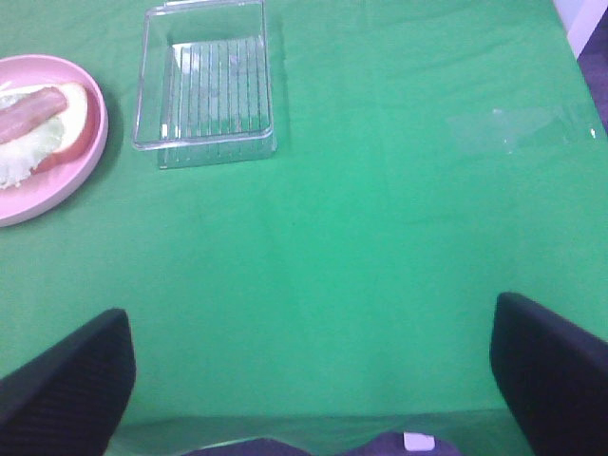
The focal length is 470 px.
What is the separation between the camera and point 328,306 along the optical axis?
40.3cm

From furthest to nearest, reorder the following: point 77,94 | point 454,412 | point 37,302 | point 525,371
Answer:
point 77,94, point 37,302, point 454,412, point 525,371

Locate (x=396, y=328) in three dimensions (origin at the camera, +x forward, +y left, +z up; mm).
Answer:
(391, -76, -96)

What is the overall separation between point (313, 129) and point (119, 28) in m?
0.28

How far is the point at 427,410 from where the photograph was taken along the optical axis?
1.189ft

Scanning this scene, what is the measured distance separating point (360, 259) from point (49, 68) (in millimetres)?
395

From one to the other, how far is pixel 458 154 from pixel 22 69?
47.4cm

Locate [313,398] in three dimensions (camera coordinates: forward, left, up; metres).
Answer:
(0.372, -0.008, -0.146)

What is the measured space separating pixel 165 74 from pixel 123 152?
107 mm

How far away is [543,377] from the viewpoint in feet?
0.32

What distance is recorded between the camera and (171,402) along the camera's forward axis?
1.244ft

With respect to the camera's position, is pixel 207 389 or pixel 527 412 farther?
pixel 207 389

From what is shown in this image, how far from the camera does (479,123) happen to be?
476 mm

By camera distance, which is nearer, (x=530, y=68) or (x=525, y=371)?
(x=525, y=371)

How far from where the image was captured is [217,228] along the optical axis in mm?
444

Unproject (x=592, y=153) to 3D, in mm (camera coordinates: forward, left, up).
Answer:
(452, -272, 54)

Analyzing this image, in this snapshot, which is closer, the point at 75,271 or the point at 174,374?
the point at 174,374

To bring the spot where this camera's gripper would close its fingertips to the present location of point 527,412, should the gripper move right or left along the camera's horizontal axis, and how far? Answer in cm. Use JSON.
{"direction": "right", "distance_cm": 4.9}

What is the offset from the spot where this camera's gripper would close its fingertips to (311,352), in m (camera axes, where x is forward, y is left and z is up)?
(0.267, -0.006, -0.084)

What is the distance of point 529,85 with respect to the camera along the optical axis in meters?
0.49

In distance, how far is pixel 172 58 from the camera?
0.55 metres

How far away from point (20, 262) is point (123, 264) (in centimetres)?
9.7

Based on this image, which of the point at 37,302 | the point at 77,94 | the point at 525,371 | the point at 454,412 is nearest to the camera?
the point at 525,371

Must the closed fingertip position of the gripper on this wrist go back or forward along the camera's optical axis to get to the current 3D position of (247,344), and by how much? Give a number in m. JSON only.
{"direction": "forward", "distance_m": 0.274}

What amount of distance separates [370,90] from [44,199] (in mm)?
336

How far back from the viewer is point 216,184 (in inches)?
18.33

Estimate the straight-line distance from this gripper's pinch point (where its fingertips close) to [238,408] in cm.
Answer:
28.5
